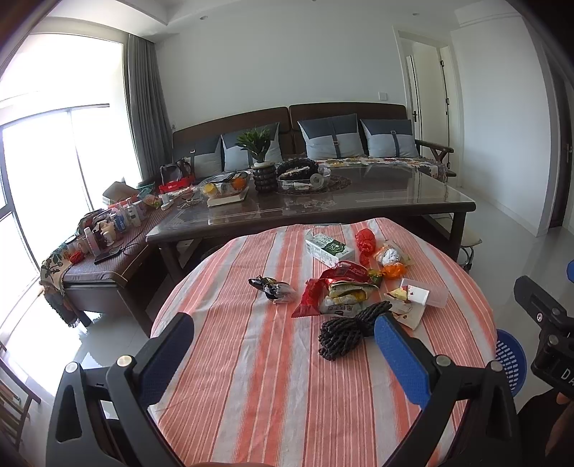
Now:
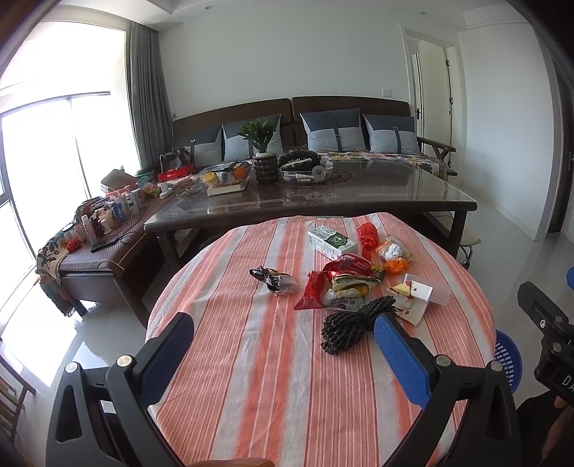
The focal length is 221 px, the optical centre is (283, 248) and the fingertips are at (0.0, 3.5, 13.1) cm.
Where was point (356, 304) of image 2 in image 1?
[353, 310]
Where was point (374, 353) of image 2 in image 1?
[371, 358]
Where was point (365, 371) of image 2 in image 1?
[362, 375]
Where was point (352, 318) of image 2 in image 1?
[349, 324]
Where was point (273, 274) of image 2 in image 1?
[272, 283]
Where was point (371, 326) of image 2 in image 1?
[369, 330]
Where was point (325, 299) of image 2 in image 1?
[322, 306]
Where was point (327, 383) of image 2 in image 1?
[324, 388]
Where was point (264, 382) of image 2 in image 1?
[263, 387]
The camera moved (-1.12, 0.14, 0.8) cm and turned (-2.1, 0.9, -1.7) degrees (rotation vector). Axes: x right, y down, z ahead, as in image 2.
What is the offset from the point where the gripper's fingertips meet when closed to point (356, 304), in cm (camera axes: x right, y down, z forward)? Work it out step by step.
In image 1: (353, 310)
Lens distortion: small
Corrected for the turn = (353, 310) rotated by (2.1, -0.9, 1.7) degrees = (347, 303)
Shift in x = 347 − 356 = -9 px, too small to triangulate
Depth by eye ≈ 32.9 cm
Right of the camera ≈ 11.6 cm
Down from the camera ≈ 8.9 cm
Offset = (right, down, depth) − fingertips = (11.6, 8.9, 32.9) − (0.0, 3.5, 13.1) = (11.6, 5.4, 19.8) cm
Is that point where the fingertips would close? no
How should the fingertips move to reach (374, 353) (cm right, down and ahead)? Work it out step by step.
In image 1: (371, 358)
Lens distortion: large, but it mostly cancels out here
Corrected for the turn = (371, 358) rotated by (2.1, -0.9, 1.7) degrees = (362, 350)
Shift in x = 362 − 374 = -12 px
Pixels from centre = 362 − 283 = 79 px
Depth = (focal length × move right − pixels from centre × move ahead) ÷ shift = (221 × (-1.12) − 79 × 0.8) ÷ (-12) = (-247.52 − 63.2) ÷ (-12) = -310.72 ÷ (-12) = 25.9 cm
Right of the camera ≈ 12.5 cm
Down from the camera ≈ 14.5 cm
Offset = (right, down, depth) − fingertips = (12.5, 14.5, 25.9) − (0.0, 3.5, 13.1) = (12.5, 11.0, 12.8) cm
Is that point where the fingertips would close? no
